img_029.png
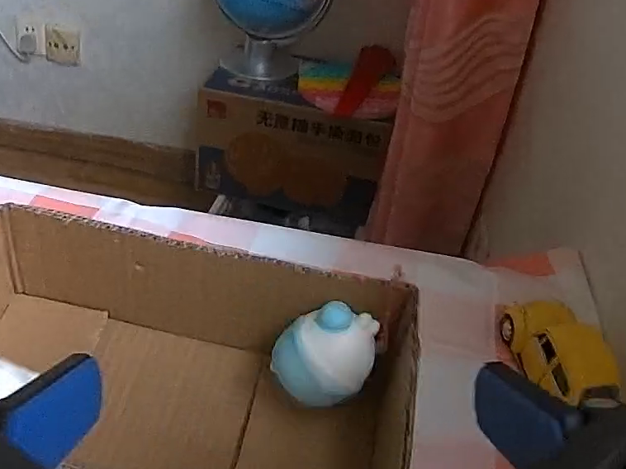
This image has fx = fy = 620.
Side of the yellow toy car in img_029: right.
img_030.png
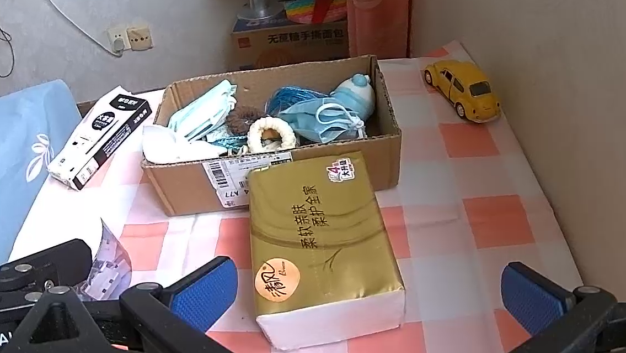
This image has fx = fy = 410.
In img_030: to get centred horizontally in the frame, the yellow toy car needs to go left.
